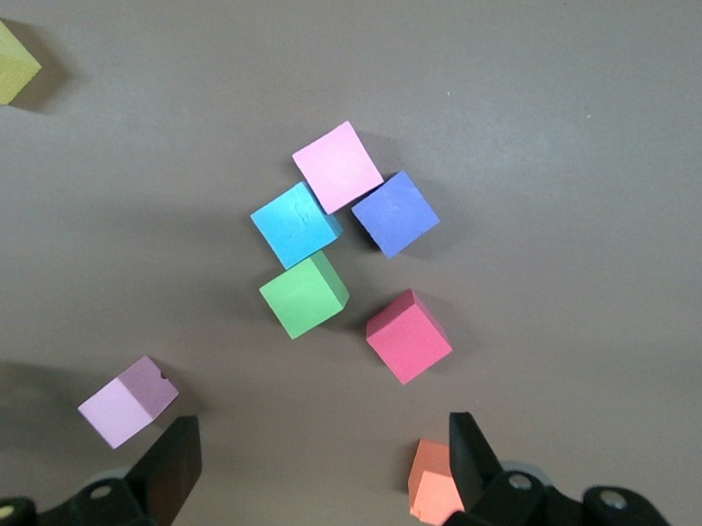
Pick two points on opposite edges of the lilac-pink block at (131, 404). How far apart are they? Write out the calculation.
True size ≈ 5.8 cm
Opposite edges: (113, 381), (147, 424)
Size in pixels = sqrt((147 - 113)^2 + (424 - 381)^2) = 55 px
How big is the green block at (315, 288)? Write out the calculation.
True size ≈ 7.3 cm
Opposite edges: (276, 314), (337, 275)
Size in pixels = sqrt((337 - 276)^2 + (314 - 275)^2) = 72 px
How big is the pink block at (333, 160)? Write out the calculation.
True size ≈ 6.1 cm
Opposite edges: (320, 138), (355, 197)
Size in pixels = sqrt((355 - 320)^2 + (197 - 138)^2) = 69 px
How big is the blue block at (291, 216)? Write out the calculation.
True size ≈ 6.1 cm
Opposite edges: (278, 196), (315, 251)
Size in pixels = sqrt((315 - 278)^2 + (251 - 196)^2) = 66 px
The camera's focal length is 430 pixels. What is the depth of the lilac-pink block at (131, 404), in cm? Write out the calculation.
Depth = focal length * true size / size in pixels = 430 * 5.8 / 55 = 45.3 cm
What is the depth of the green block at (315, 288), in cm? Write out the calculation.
Depth = focal length * true size / size in pixels = 430 * 7.3 / 72 = 43.6 cm
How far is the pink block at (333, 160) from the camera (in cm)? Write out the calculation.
Depth = focal length * true size / size in pixels = 430 * 6.1 / 69 = 38.0 cm
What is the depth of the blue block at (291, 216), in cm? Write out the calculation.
Depth = focal length * true size / size in pixels = 430 * 6.1 / 66 = 39.7 cm
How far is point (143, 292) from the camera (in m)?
0.479
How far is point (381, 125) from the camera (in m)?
0.426
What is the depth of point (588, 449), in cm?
47.3
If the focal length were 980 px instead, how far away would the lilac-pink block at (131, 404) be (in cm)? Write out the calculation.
Depth = focal length * true size / size in pixels = 980 * 5.8 / 55 = 103.3 cm
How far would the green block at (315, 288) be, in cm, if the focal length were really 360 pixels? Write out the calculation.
Depth = focal length * true size / size in pixels = 360 * 7.3 / 72 = 36.5 cm
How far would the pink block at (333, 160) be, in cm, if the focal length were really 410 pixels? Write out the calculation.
Depth = focal length * true size / size in pixels = 410 * 6.1 / 69 = 36.2 cm
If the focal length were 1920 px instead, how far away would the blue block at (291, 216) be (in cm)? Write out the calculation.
Depth = focal length * true size / size in pixels = 1920 * 6.1 / 66 = 177.5 cm
